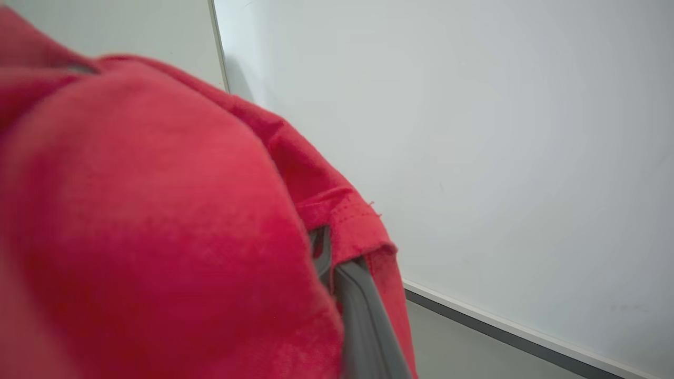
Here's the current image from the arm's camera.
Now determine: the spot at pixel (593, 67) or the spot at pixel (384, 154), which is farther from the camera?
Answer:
spot at pixel (384, 154)
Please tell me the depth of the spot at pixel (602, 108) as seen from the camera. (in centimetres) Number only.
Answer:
36.9
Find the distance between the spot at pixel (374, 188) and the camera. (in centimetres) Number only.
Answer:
63.5
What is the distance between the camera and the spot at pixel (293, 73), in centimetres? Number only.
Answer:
62.6
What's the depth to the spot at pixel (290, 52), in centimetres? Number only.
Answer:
60.6
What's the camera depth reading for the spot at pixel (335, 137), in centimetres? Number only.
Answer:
63.4
